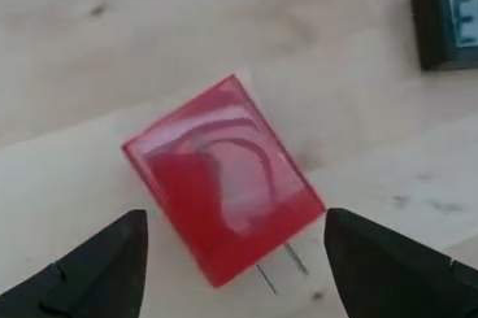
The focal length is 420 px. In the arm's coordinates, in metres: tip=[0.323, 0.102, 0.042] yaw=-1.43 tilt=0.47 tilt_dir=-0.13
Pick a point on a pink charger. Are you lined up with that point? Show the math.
Pink charger: pixel (237, 197)
Spot straight below the gripper: (218, 217)
Gap right in the picture ≈ 0.006 m
Gap up in the picture ≈ 0.006 m
Picture right, in the arm's axes = (cos(yaw), sin(yaw)) = (cos(-1.43), sin(-1.43)) = (0.140, -0.990)
Picture up, in the arm's axes = (-sin(yaw), cos(yaw)) = (0.990, 0.140)
Move = gap right × picture right + gap up × picture up = 0.006 × (0.140, -0.990) + 0.006 × (0.990, 0.140) = (0.007, -0.005) m
Goal = tip + move = (0.323, 0.102) + (0.007, -0.005) = (0.330, 0.097) m
Length of the move = √(0.007² + (-0.005)²) = 0.009 m
Lined up (within 0.02 m)? 0.009 < 0.02, so yes
